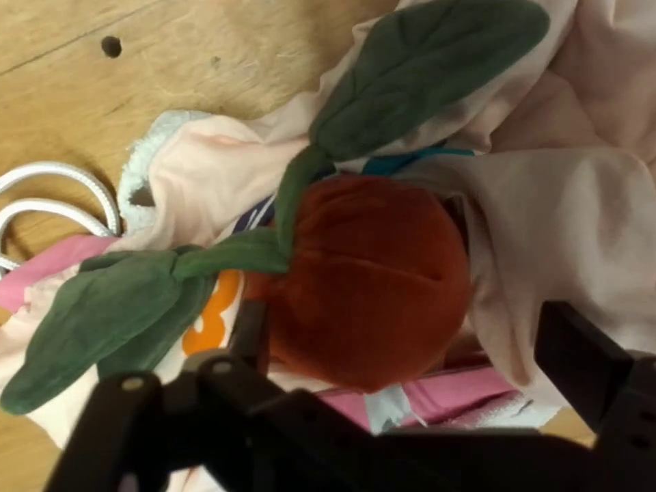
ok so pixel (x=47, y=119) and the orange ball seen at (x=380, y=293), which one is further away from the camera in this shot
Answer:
Pixel (x=47, y=119).
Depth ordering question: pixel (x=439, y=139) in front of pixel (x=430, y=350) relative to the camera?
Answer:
No.
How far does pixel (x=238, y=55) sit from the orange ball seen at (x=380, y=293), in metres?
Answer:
0.140 meters.
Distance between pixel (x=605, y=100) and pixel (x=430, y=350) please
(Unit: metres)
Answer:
0.125 meters.
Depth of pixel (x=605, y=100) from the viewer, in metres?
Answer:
0.199 meters.
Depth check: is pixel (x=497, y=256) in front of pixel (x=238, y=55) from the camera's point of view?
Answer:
Yes.
